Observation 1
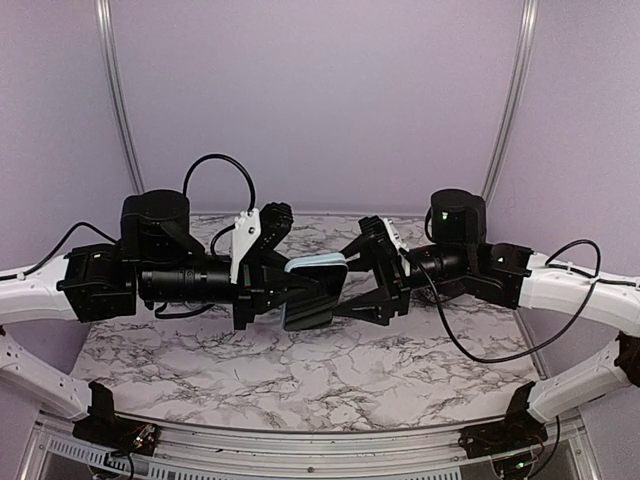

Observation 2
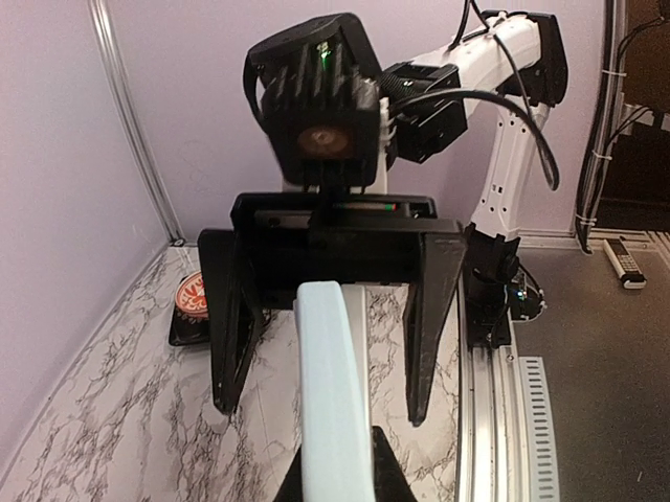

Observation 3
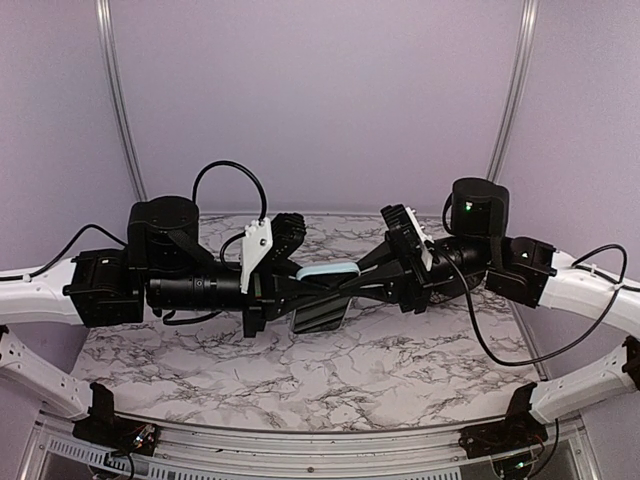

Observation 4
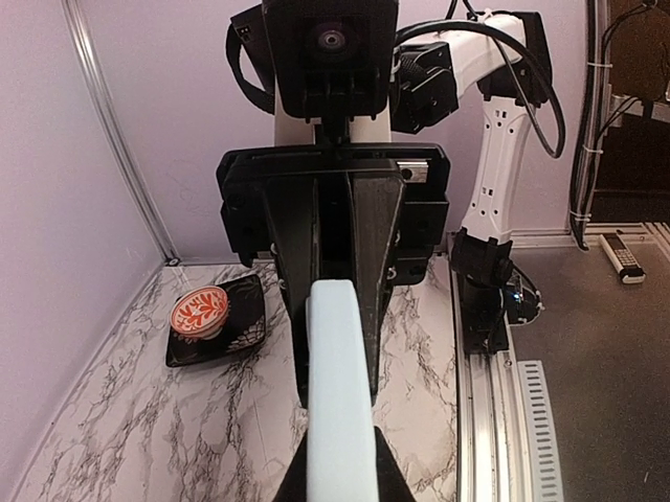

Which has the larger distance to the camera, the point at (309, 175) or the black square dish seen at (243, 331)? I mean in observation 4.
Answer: the black square dish seen at (243, 331)
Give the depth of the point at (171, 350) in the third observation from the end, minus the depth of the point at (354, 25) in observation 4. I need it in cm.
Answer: 48.0 cm
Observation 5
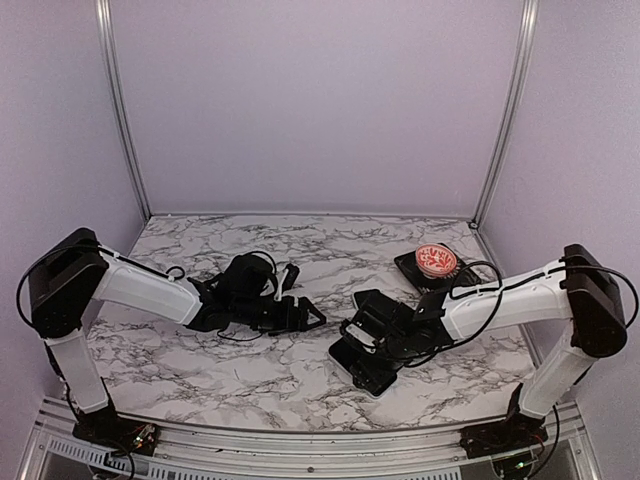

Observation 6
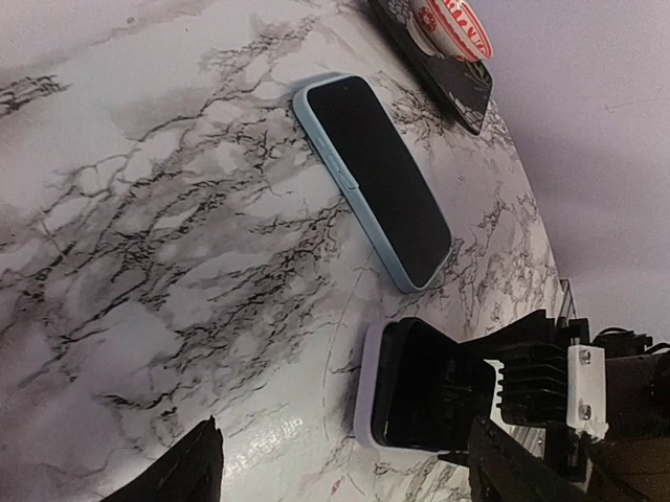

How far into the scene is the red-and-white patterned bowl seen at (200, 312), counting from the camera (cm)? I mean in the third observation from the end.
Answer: approximately 62.3 cm
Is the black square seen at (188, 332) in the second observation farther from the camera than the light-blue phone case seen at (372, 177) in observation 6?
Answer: yes
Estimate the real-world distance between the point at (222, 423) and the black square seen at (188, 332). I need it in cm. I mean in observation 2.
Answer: approximately 19.7 cm
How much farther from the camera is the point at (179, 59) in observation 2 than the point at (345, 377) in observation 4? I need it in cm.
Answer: 55.8 cm
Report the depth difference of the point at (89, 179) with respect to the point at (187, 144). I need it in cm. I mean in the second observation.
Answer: approximately -12.2 cm
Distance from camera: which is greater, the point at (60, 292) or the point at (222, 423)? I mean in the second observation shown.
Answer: the point at (60, 292)
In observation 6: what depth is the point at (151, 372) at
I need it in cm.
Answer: approximately 12.1 cm
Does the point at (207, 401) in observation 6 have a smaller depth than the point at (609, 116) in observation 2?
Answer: yes
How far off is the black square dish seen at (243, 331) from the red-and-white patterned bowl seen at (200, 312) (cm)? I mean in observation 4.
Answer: approximately 10.0 cm
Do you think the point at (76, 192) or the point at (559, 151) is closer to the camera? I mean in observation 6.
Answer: the point at (76, 192)
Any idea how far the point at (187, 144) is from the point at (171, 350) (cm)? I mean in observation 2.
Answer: approximately 47.4 cm
